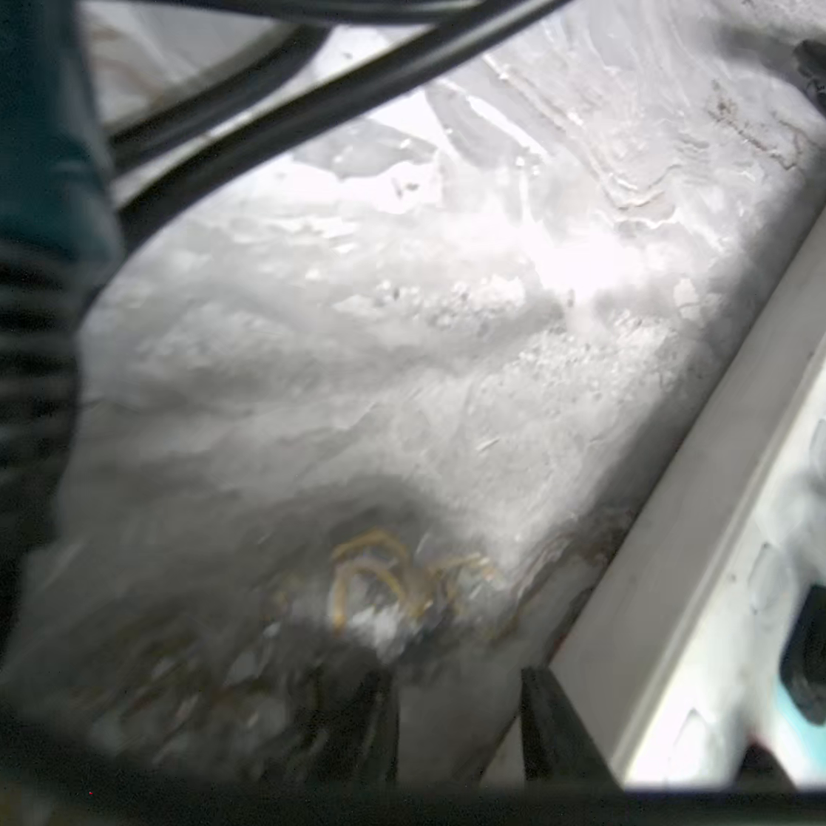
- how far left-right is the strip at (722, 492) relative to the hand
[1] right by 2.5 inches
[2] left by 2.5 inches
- 1
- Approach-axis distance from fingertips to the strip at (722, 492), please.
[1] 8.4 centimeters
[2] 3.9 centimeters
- 2
